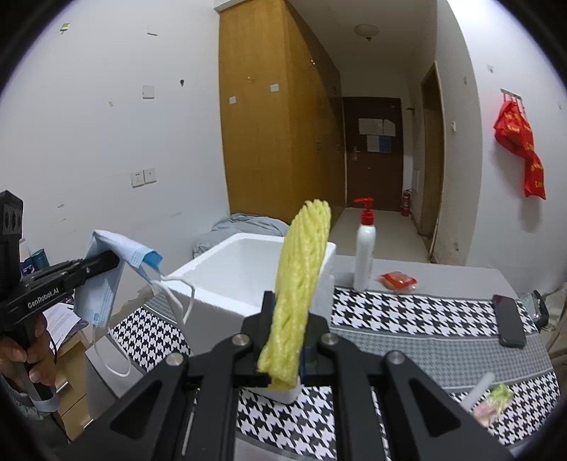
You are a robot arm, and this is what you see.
Question: what depth is the mask at [106, 280] at
Answer: Roughly 0.160 m from the viewpoint.

Question: Is it the case that the red packet at [397, 280] lies farther from the camera than the surface at [354, 239]? Answer yes or no.
Answer: No.

Question: Tell me the distance between the red packet at [397, 280] and the white pump bottle at [365, 248].
Answer: About 0.122 m.

